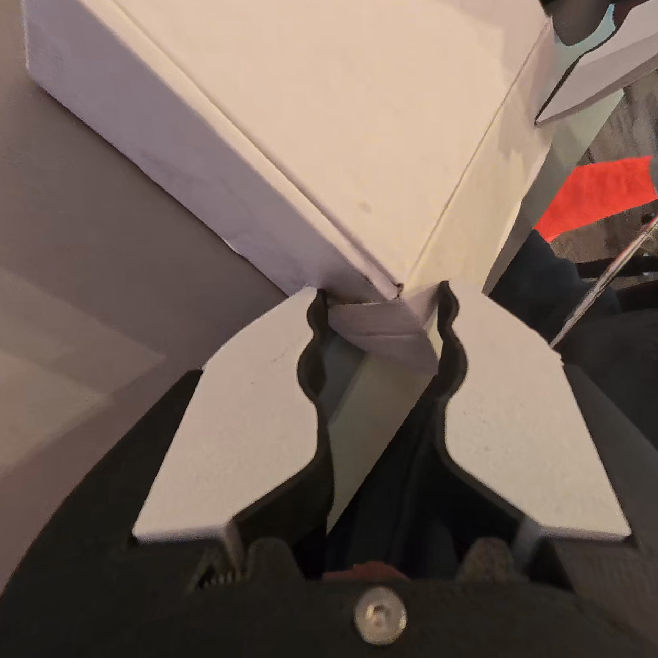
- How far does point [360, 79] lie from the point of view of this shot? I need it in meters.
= 0.114
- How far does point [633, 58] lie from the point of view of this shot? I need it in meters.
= 0.153
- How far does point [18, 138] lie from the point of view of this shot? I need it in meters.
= 0.125
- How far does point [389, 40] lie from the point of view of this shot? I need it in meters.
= 0.120
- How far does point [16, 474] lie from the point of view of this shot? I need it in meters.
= 0.125
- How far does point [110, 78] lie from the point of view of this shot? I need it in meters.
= 0.102
